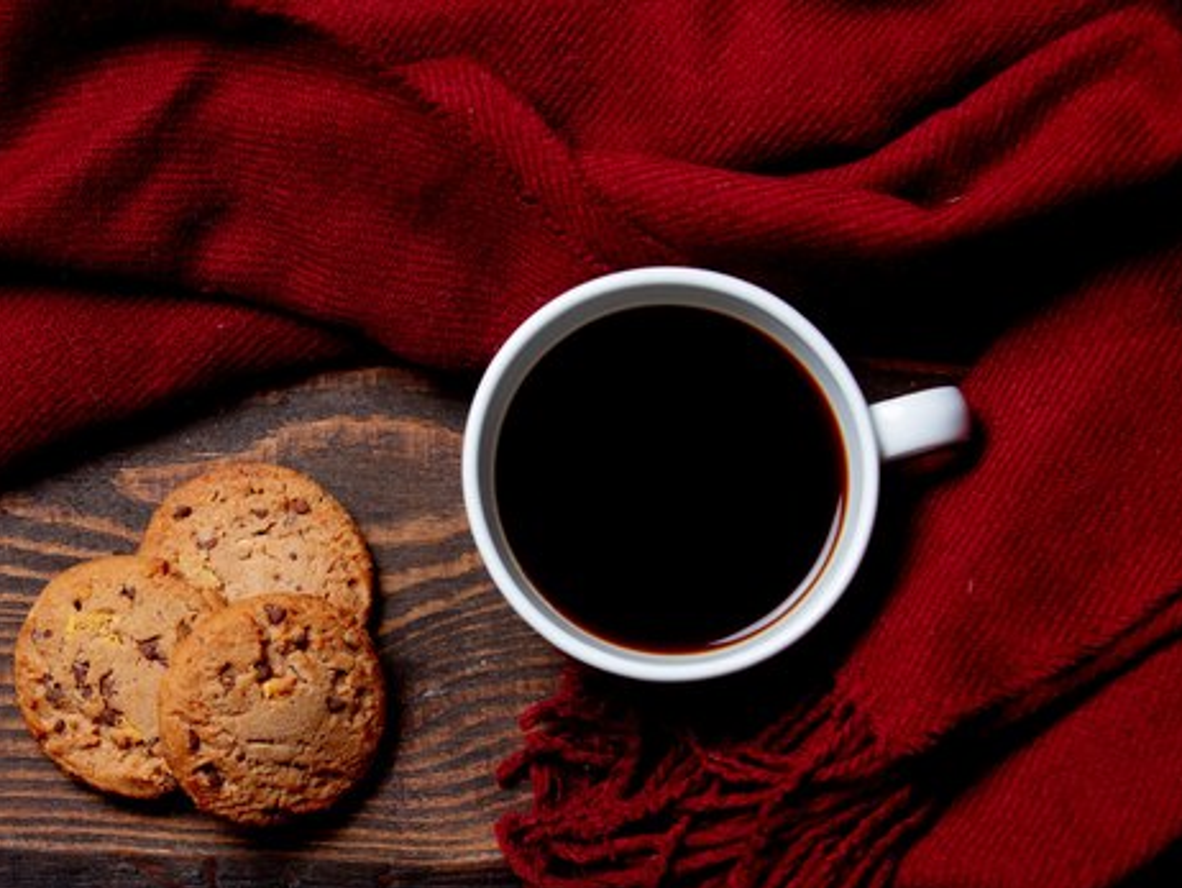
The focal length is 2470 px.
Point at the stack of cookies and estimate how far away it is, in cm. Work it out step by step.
Position in the image: (216, 653)
Opposite edges: (39, 740), (372, 574)
Span in the image = √((372 − 39)² + (740 − 574)²) = 372 px
True span ≈ 8.7 cm
Depth = focal length × true span ÷ span in the image = 2470 × 8.7 ÷ 372 = 57.8 cm
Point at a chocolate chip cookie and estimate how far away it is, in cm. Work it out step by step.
Position in the image: (103, 669)
Opposite edges: (95, 786), (113, 556)
Span in the image = √((113 − 95)² + (786 − 556)²) = 231 px
True span ≈ 5.4 cm
Depth = focal length × true span ÷ span in the image = 2470 × 5.4 ÷ 231 = 57.7 cm
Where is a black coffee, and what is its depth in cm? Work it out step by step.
Position in the image: (669, 477)
Opposite edges: (502, 428), (835, 528)
Span in the image = √((835 − 502)² + (528 − 428)²) = 348 px
True span ≈ 7.8 cm
Depth = focal length × true span ÷ span in the image = 2470 × 7.8 ÷ 348 = 55.4 cm
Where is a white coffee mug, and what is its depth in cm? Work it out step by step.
Position in the image: (835, 390)
Opposite edges: (461, 482), (968, 431)
Span in the image = √((968 − 461)² + (482 − 431)²) = 510 px
True span ≈ 11.1 cm
Depth = focal length × true span ÷ span in the image = 2470 × 11.1 ÷ 510 = 53.8 cm
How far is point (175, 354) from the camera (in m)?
0.586
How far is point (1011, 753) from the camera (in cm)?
57.8
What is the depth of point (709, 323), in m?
0.549
